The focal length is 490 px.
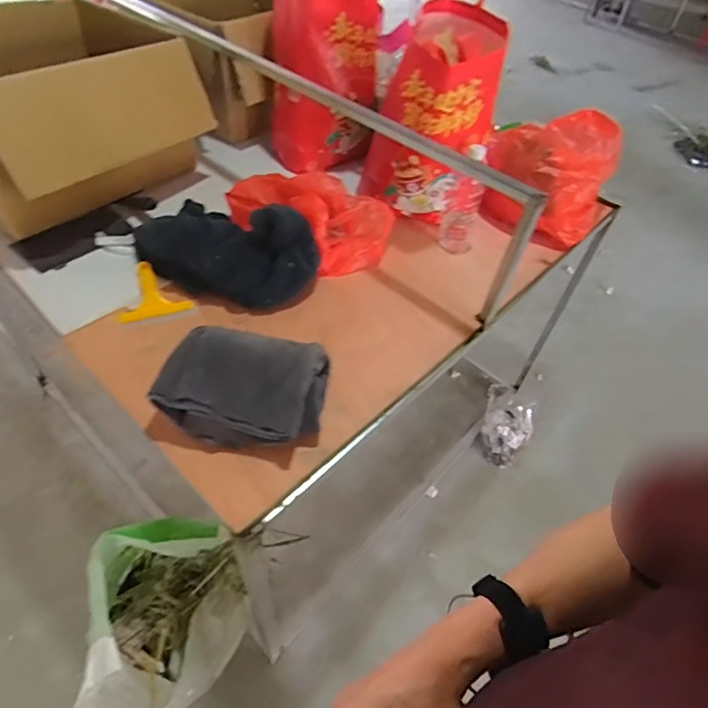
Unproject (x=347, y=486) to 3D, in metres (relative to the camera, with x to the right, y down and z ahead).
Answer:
(-0.021, 0.410, 1.533)

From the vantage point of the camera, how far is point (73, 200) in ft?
3.472

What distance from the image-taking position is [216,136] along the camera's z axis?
133.7 centimetres

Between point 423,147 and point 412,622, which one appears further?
point 412,622

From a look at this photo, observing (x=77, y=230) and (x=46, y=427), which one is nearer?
(x=77, y=230)

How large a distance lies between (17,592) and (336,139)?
1.479 m

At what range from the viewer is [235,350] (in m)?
0.708

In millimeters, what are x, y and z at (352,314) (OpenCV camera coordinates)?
(-2, -77, 962)

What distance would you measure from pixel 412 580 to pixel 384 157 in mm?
1154

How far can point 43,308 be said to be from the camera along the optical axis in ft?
2.923

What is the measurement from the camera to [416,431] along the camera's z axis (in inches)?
68.23

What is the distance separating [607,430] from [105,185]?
1888mm

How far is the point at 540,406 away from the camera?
196.4 cm

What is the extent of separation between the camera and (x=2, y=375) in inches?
67.83

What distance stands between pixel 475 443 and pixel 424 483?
242 millimetres

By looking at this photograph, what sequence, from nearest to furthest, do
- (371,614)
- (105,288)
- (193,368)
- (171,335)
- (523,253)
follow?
(193,368) < (171,335) < (105,288) < (523,253) < (371,614)

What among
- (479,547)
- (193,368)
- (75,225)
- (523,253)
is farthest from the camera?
(479,547)

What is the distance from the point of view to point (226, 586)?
83.3 centimetres

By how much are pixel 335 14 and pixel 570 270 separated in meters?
1.783

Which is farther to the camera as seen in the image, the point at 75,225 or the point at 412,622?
the point at 412,622

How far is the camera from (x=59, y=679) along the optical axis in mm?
1259

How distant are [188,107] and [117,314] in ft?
1.638

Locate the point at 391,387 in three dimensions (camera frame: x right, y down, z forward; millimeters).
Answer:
(65, 59, 863)
